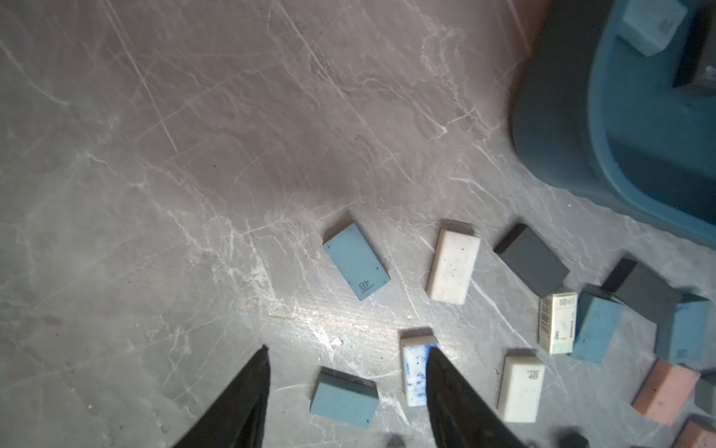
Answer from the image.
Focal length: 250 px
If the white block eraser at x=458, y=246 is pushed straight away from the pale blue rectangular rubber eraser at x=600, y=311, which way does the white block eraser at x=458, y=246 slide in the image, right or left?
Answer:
Left
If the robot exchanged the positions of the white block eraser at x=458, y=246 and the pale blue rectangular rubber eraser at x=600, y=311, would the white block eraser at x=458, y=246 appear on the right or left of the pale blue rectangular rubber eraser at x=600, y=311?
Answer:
Right
